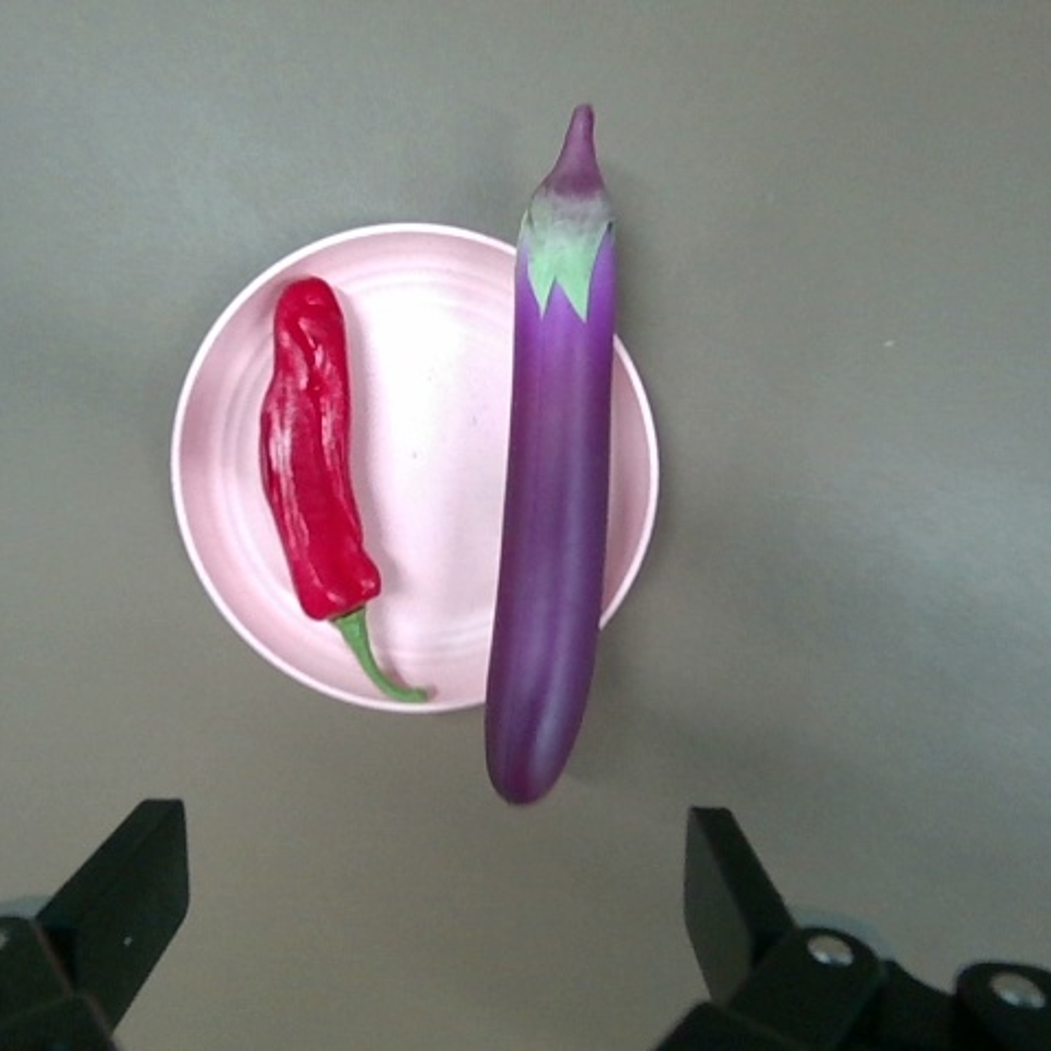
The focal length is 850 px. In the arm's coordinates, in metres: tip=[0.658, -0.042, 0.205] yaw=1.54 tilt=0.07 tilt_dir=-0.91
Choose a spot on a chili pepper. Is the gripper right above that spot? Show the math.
Chili pepper: at (305, 410)
Going straight down, the gripper lands at: (485, 646)
Error right in the image ≈ -0.070 m
Error up in the image ≈ 0.089 m
Image right, in the arm's axes = (cos(yaw), sin(yaw)) = (cos(1.54), sin(1.54)) = (0.031, 1.000)
Image up, in the arm's axes = (-sin(yaw), cos(yaw)) = (-1.000, 0.031)
Move = error right × image right + error up × image up = -0.070 × (0.031, 1.000) + 0.089 × (-1.000, 0.031) = (-0.091, -0.067) m
New position = tip + move = (0.658, -0.042) + (-0.091, -0.067) = (0.567, -0.109) m
Distance to move = √((-0.091)² + (-0.067)²) = 0.113 m
Lined up (within 0.02 m)? 0.113 ≥ 0.02, so no
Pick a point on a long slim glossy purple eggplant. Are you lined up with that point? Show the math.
Long slim glossy purple eggplant: at (563, 296)
Going straight down, the gripper lands at: (485, 646)
Error right in the image ≈ 0.029 m
Error up in the image ≈ 0.124 m
Image right, in the arm's axes = (cos(yaw), sin(yaw)) = (cos(1.54), sin(1.54)) = (0.031, 1.000)
Image up, in the arm's axes = (-sin(yaw), cos(yaw)) = (-1.000, 0.031)
Move = error right × image right + error up × image up = 0.029 × (0.031, 1.000) + 0.124 × (-1.000, 0.031) = (-0.123, 0.033) m
New position = tip + move = (0.658, -0.042) + (-0.123, 0.033) = (0.535, -0.009) m
Distance to move = √((-0.123)² + 0.033²) = 0.127 m
Lined up (within 0.02 m)? 0.127 ≥ 0.02, so no
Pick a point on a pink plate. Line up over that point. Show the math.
Pink plate: at (423, 290)
Going straight down, the gripper lands at: (485, 646)
Error right in the image ≈ -0.026 m
Error up in the image ≈ 0.137 m
Image right, in the arm's axes = (cos(yaw), sin(yaw)) = (cos(1.54), sin(1.54)) = (0.031, 1.000)
Image up, in the arm's axes = (-sin(yaw), cos(yaw)) = (-1.000, 0.031)
Move = error right × image right + error up × image up = -0.026 × (0.031, 1.000) + 0.137 × (-1.000, 0.031) = (-0.138, -0.022) m
New position = tip + move = (0.658, -0.042) + (-0.138, -0.022) = (0.520, -0.064) m
Distance to move = √((-0.138)² + (-0.022)²) = 0.140 m
Lined up before the move (within 0.02 m)? 0.140 ≥ 0.02, so no
